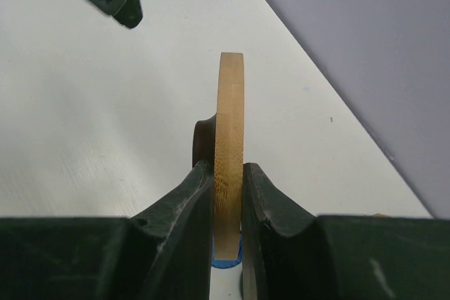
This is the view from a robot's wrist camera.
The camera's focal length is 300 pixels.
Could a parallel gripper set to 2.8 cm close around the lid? Yes
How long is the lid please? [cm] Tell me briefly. About 9.5 cm, I think.
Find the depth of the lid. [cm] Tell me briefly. Approximately 12.5 cm.
